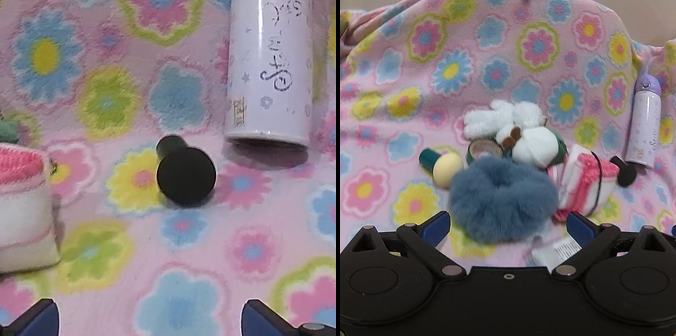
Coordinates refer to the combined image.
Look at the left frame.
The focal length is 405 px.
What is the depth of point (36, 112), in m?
0.32
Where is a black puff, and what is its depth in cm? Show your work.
Position in the image: (185, 173)
Edge pixels: (186, 143), (186, 207)
Span in pixels = 207 - 143 = 64 px
True span ~ 4.1 cm
Depth = focal length * true span / span in pixels = 405 * 4.1 / 64 = 25.9 cm
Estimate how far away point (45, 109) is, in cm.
32.2
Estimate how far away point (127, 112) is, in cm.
31.4
